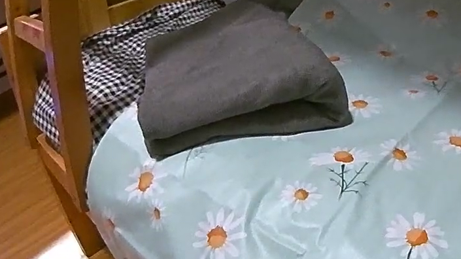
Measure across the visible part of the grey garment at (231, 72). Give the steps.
True span ~ 23.7 cm
Edge pixels: (144, 88), (326, 56)
Span in the image = sqrt((326 - 144)**2 + (88 - 56)**2) = 185 px
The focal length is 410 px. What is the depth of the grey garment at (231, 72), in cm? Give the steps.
Depth = focal length * true span / span in the image = 410 * 23.7 / 185 = 52.5 cm
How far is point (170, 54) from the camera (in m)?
0.577
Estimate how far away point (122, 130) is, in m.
0.530
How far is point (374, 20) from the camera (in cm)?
70.2
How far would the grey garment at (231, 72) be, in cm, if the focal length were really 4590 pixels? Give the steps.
Depth = focal length * true span / span in the image = 4590 * 23.7 / 185 = 588.0 cm
